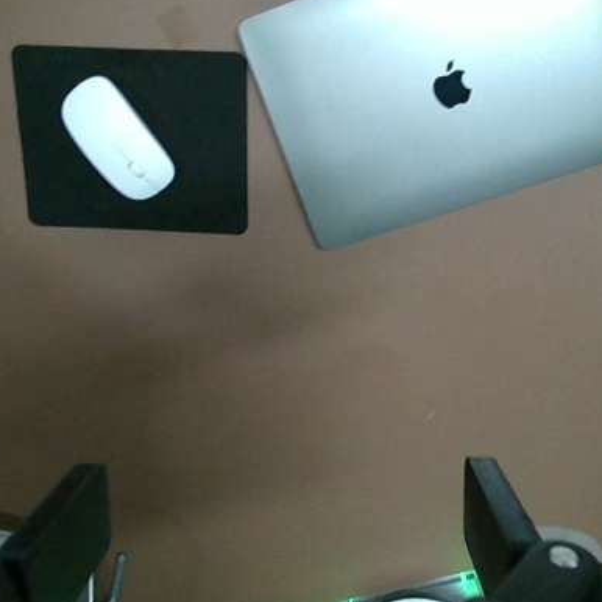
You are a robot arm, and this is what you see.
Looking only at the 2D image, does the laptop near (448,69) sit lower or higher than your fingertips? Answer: higher
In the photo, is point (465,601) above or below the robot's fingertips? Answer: below
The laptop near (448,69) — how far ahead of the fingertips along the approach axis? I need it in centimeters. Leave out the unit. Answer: 35.5
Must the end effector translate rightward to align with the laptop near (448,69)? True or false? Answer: true
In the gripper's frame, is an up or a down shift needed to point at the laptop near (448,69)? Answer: up
